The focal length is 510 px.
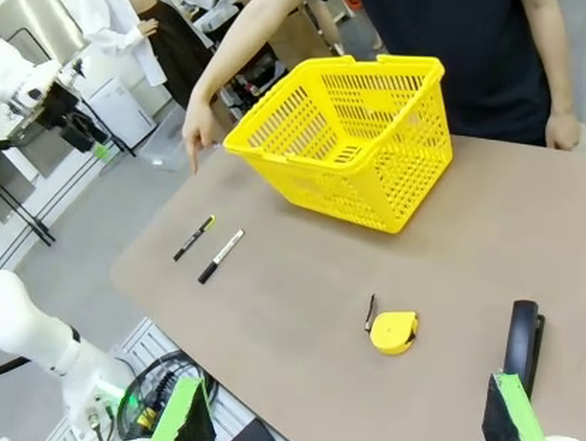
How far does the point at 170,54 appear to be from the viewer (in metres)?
2.418

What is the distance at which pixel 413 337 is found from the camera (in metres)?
0.656

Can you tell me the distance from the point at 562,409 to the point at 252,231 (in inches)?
26.88

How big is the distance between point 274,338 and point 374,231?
0.241m

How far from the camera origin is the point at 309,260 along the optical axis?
34.47 inches

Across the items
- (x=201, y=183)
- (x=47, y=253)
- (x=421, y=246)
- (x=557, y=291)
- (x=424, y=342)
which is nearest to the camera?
(x=557, y=291)

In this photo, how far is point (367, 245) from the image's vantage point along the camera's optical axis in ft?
2.709

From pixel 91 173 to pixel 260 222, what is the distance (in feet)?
13.791

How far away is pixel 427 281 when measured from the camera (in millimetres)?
713

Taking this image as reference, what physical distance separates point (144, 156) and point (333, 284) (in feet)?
12.114

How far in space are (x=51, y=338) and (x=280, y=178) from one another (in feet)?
1.899

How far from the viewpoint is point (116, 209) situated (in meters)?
3.926

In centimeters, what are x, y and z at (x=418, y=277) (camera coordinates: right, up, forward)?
(18.2, -8.4, 72.6)

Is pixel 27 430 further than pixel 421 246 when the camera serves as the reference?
Yes

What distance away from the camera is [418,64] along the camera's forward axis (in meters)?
0.758

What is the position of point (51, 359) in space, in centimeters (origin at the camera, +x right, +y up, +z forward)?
(-51.3, -28.8, 97.1)

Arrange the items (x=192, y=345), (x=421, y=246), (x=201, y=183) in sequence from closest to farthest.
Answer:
(x=421, y=246) → (x=192, y=345) → (x=201, y=183)

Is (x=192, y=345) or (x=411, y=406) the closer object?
(x=411, y=406)

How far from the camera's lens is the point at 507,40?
888 mm

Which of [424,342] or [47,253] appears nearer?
[424,342]

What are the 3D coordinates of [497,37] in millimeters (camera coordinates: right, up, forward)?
(384, 351, 876)

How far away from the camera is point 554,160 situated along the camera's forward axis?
2.395 ft

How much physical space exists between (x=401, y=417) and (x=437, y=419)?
0.046 m
